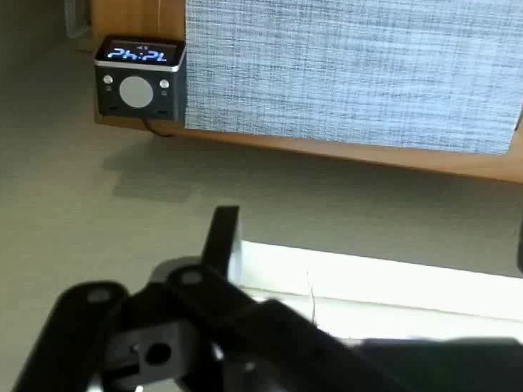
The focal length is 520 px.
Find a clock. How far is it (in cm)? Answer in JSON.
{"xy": [139, 62], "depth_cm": 60.9}
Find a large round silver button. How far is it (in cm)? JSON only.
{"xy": [136, 93], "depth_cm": 61.7}
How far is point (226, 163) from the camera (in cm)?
82.1
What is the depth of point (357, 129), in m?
0.71
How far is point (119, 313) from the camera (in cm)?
10.4
